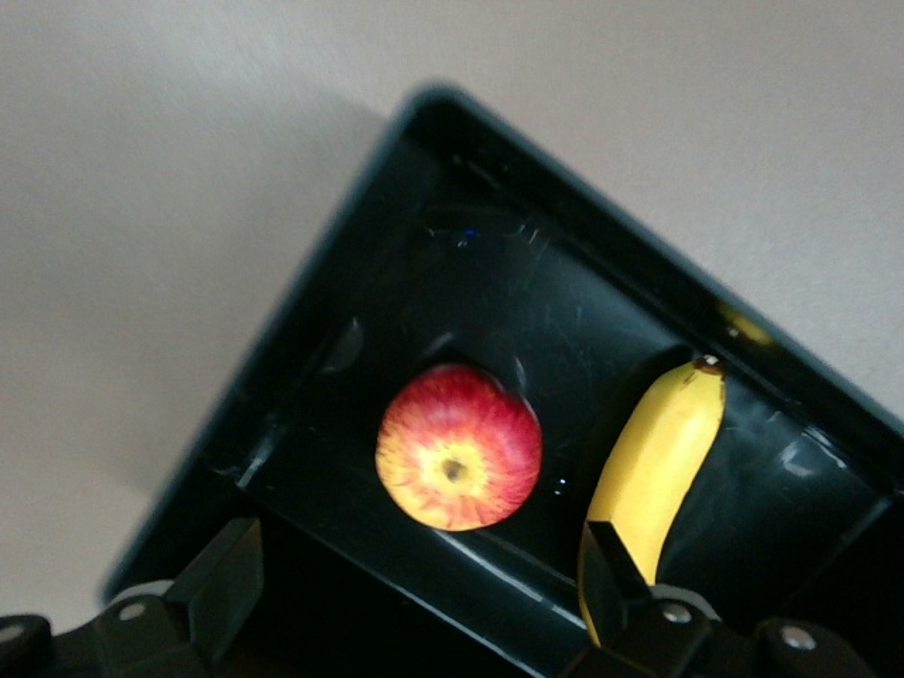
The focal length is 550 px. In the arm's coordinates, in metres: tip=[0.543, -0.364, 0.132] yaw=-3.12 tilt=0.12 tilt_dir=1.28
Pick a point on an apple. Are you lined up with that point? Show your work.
Apple: at (459, 444)
Going straight down, the gripper lands at: (438, 459)
Offset right in the image ~ 0.009 m
Offset up in the image ~ 0.007 m
Image right, in the arm's axes = (cos(yaw), sin(yaw)) = (cos(-3.12), sin(-3.12)) = (-1.000, -0.022)
Image up, in the arm's axes = (-sin(yaw), cos(yaw)) = (0.022, -1.000)
Move = offset right * image right + offset up * image up = 0.009 * (-1.000, -0.022) + 0.007 * (0.022, -1.000) = (-0.009, -0.007) m
Goal = tip + move = (0.543, -0.364) + (-0.009, -0.007) = (0.534, -0.371) m
Length of the move = sqrt((-0.009)**2 + (-0.007)**2) = 0.011 m
Lined up (within 0.02 m)? 0.011 < 0.02, so yes
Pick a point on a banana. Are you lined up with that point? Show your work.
Banana: at (660, 451)
Going straight down, the gripper lands at: (438, 459)
Offset right in the image ~ 0.103 m
Offset up in the image ~ -0.008 m
Image right, in the arm's axes = (cos(yaw), sin(yaw)) = (cos(-3.12), sin(-3.12)) = (-1.000, -0.022)
Image up, in the arm's axes = (-sin(yaw), cos(yaw)) = (0.022, -1.000)
Move = offset right * image right + offset up * image up = 0.103 * (-1.000, -0.022) + (-0.008) * (0.022, -1.000) = (-0.103, 0.006) m
Goal = tip + move = (0.543, -0.364) + (-0.103, 0.006) = (0.440, -0.358) m
Length of the move = sqrt((-0.103)**2 + 0.006**2) = 0.103 m
Lined up (within 0.02 m)? 0.103 >= 0.02, so no
